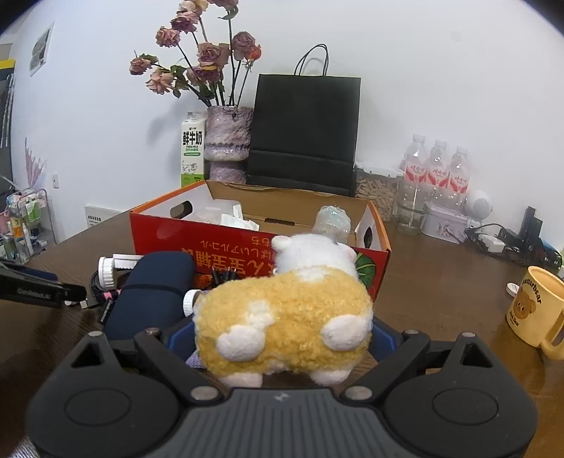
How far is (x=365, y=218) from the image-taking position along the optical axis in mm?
444

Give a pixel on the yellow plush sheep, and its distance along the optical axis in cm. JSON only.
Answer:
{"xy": [282, 314], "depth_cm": 10.7}

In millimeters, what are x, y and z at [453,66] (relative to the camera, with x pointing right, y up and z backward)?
(452, 501, -445)

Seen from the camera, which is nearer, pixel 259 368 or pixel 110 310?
pixel 259 368

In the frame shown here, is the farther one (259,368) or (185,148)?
(185,148)

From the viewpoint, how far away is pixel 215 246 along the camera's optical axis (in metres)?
0.297

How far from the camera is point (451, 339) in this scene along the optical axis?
9.42 inches

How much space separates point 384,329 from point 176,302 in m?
0.179

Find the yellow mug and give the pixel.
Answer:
[536,310]

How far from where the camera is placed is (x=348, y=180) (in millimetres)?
568

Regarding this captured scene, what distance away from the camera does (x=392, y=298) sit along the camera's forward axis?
0.308m

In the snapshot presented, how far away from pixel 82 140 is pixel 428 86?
143.9 centimetres

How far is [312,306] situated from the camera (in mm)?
108

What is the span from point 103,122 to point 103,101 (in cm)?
9.6

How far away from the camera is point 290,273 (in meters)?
0.123

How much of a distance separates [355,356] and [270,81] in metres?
0.629

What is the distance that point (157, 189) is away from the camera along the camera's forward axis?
2.911ft

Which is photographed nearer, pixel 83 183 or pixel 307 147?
pixel 307 147

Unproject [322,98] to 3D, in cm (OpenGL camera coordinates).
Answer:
(9.0, 35.2, -51.2)

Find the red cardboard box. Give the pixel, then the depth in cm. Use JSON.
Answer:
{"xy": [247, 243], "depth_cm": 28.5}
